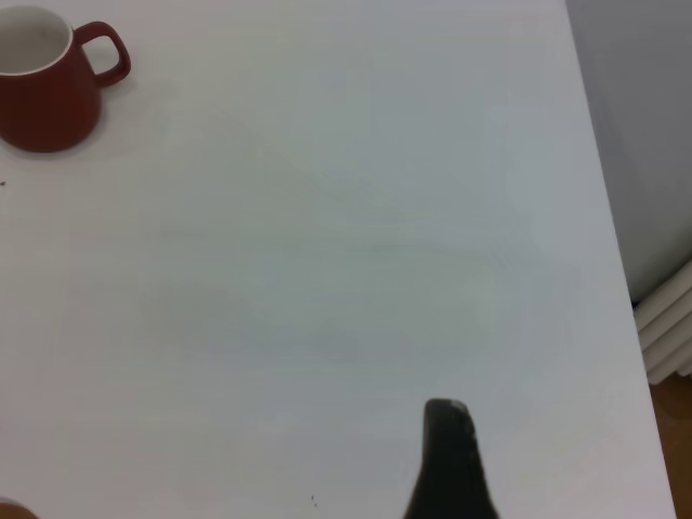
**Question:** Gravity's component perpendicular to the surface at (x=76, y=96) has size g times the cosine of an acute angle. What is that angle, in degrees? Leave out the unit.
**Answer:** 89

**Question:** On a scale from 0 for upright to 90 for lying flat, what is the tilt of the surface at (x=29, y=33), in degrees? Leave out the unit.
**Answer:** 30

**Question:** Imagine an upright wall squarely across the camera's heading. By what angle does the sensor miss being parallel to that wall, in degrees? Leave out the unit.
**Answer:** 59

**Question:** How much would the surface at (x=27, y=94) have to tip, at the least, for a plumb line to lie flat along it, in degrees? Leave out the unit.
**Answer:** 1

